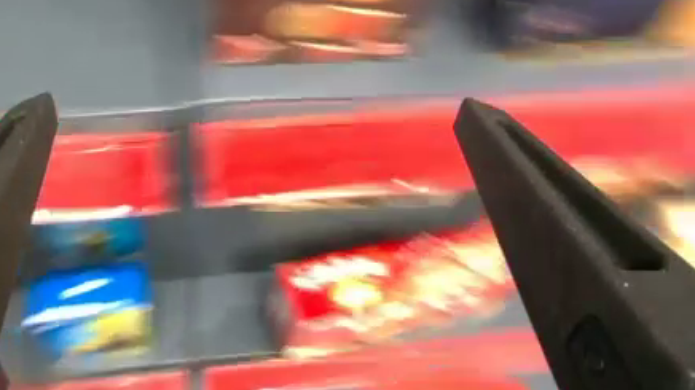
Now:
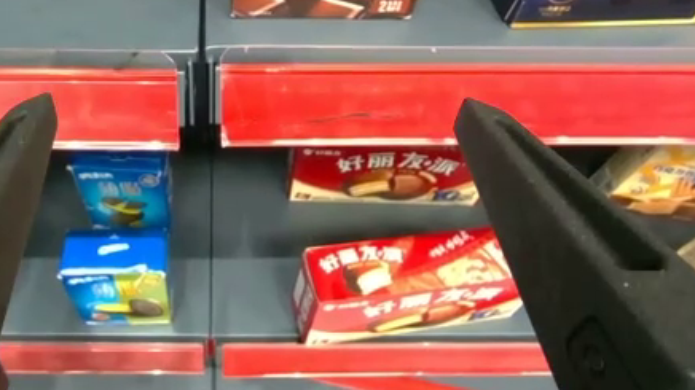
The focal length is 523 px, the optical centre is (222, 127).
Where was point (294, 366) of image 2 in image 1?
[276, 382]
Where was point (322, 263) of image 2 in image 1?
[302, 282]
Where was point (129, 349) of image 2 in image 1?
[104, 383]
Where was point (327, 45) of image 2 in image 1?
[320, 93]
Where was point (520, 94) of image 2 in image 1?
hidden
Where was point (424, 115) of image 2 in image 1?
[422, 161]
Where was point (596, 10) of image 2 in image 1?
[589, 44]
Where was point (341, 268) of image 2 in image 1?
[322, 285]
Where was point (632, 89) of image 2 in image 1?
[625, 125]
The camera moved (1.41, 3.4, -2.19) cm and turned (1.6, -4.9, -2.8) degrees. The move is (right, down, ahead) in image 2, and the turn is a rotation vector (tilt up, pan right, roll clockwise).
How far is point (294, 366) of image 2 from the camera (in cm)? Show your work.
Same point in image 1: (276, 382)
Lens distortion: small
With the camera's turn undone = (276, 382) rotated by (-1.6, 4.9, 2.8) degrees = (310, 407)
Parallax in y = 407 - 366 = 41 px
Pixels from centre = 407 - 127 = 280 px
Depth = (focal length * move down - pixels from centre * move ahead) / parallax = (523 * 3.4 - 280 * (-2.19)) / 41 = (1778.2 - (-613.2)) / 41 = 2391.4 / 41 = 58.3 cm
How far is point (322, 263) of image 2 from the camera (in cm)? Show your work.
Same point in image 1: (302, 282)
Lens distortion: small
With the camera's turn undone = (302, 282) rotated by (-1.6, 4.9, 2.8) degrees = (341, 306)
Parallax in y = 306 - 263 = 43 px
Pixels from centre = 306 - 127 = 179 px
Depth = (focal length * move down - pixels from centre * move ahead) / parallax = (523 * 3.4 - 179 * (-2.19)) / 43 = (1778.2 - (-392.01)) / 43 = 2170.21 / 43 = 50.5 cm
